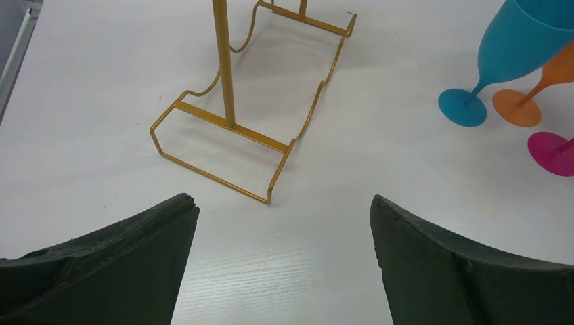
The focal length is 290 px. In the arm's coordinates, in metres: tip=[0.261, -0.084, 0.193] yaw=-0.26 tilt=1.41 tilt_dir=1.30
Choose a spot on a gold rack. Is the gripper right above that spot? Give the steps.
Gold rack: at (226, 122)
Going straight down, the gripper lands at: (274, 269)
Gap right in the image ~ -0.061 m
Gap up in the image ~ 0.148 m
Image right, in the arm's axes = (cos(yaw), sin(yaw)) = (cos(-0.26), sin(-0.26)) = (0.966, -0.257)
Image up, in the arm's axes = (-sin(yaw), cos(yaw)) = (0.257, 0.966)
Move = gap right * image right + gap up * image up = -0.061 * (0.966, -0.257) + 0.148 * (0.257, 0.966) = (-0.021, 0.159) m
Target = tip + move = (0.261, -0.084) + (-0.021, 0.159) = (0.240, 0.075) m
Length of the move = sqrt((-0.021)**2 + 0.159**2) = 0.160 m
Lined up (within 0.02 m)? 0.160 >= 0.02, so no
